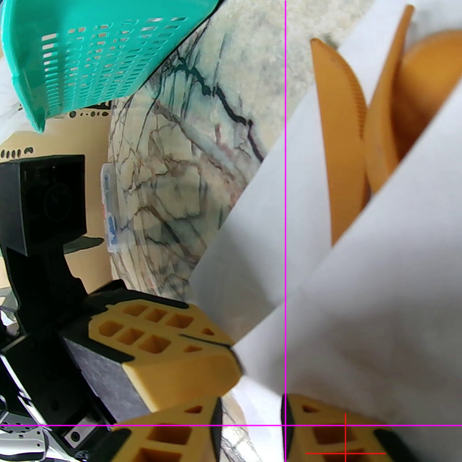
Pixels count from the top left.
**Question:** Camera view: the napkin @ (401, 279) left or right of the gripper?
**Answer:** right

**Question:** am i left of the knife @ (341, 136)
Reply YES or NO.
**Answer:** YES

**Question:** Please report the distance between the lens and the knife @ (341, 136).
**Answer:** around 3.0 in

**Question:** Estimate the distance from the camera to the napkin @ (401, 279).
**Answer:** around 2.1 in

